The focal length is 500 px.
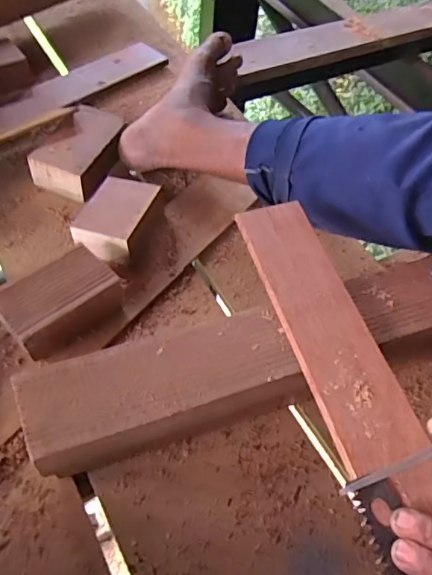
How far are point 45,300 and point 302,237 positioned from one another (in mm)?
242

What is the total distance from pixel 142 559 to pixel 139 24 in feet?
2.53

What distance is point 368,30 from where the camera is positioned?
926mm

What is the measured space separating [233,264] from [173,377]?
20.8 centimetres

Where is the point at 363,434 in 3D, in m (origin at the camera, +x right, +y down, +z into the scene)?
(0.108, 0.108, 0.363)

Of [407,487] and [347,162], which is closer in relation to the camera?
[407,487]

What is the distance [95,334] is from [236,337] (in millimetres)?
154

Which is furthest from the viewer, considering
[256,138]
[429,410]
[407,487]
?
[256,138]

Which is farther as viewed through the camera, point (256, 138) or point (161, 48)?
point (161, 48)

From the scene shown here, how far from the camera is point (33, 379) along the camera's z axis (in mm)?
372

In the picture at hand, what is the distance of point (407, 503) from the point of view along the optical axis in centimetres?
33.7

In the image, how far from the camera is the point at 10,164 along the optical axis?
612 mm

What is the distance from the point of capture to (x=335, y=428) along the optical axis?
36.7cm

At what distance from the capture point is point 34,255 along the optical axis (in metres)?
0.54

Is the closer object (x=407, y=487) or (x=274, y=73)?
(x=407, y=487)

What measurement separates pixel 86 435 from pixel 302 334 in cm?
18.3

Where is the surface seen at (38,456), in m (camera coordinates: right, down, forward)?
(-0.122, 0.117, 0.343)

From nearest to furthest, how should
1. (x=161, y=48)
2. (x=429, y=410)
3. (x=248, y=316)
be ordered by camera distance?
(x=248, y=316), (x=429, y=410), (x=161, y=48)

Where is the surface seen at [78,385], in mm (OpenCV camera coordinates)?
(-102, 73, 372)

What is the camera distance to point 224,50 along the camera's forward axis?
0.67 metres

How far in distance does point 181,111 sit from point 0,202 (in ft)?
0.77

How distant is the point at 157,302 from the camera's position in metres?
0.52

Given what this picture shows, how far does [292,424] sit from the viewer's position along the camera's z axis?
46.3cm
